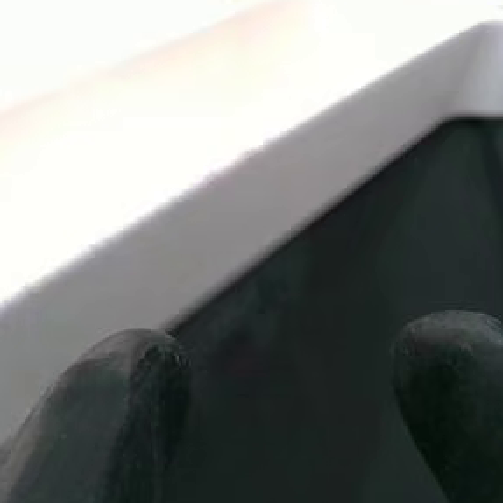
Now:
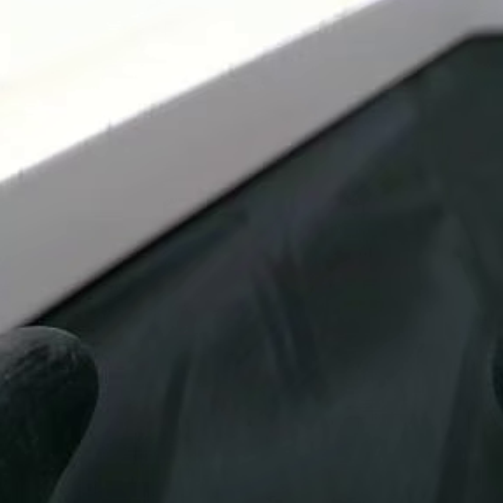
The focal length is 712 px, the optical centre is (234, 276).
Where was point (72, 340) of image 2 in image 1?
on the gripper
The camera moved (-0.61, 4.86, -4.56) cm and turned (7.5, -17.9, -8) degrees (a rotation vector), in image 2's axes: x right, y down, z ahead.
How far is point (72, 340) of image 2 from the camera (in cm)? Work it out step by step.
Same point in image 1: it moves with the camera, so can't triangulate
Depth ≈ 9.7 cm
